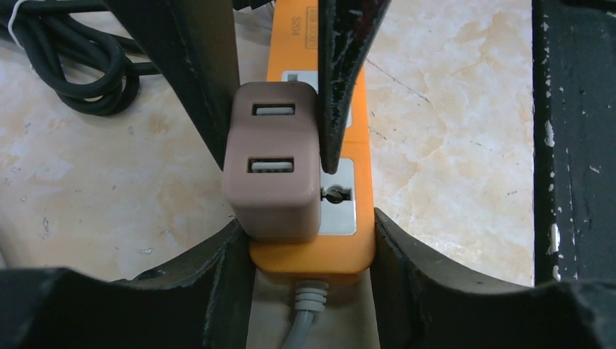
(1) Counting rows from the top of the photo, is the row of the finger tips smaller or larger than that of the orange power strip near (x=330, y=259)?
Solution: Smaller
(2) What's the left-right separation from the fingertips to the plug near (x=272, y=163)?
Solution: 11 millimetres left
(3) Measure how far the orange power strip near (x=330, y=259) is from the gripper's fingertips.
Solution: 38 millimetres
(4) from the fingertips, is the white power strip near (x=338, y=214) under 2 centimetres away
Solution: No
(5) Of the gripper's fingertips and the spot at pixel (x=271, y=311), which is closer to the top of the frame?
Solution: The gripper's fingertips
